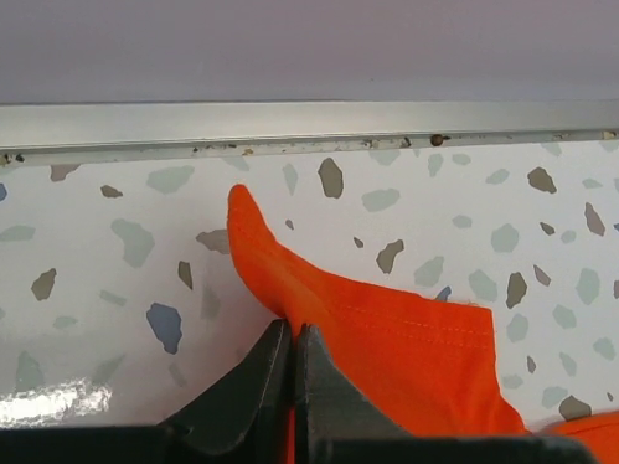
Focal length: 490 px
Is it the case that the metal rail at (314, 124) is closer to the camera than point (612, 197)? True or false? True.
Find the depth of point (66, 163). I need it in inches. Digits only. 8.3
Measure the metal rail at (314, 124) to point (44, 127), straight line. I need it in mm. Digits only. 121
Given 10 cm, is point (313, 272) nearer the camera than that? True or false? False.
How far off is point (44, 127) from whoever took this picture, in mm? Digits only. 209
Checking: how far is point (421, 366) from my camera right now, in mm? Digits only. 215
